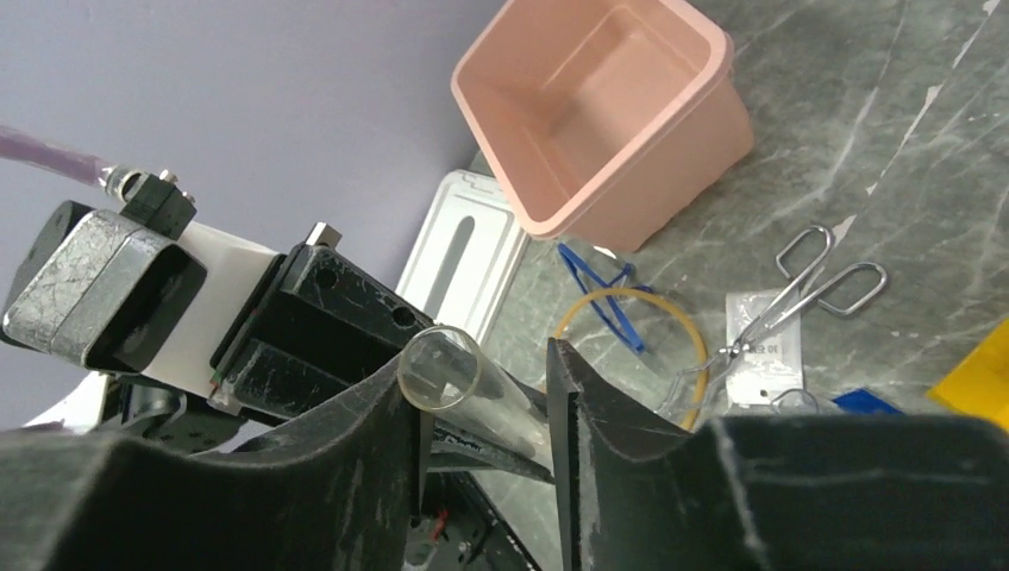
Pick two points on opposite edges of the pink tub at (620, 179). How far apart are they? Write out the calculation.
Actual size ≈ 26.9 cm
Edges: (469, 126), (750, 126)
Size in pixels = 750 - 469 = 281 px
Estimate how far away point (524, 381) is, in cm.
59.7
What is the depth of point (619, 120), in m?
0.60
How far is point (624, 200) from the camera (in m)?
0.45
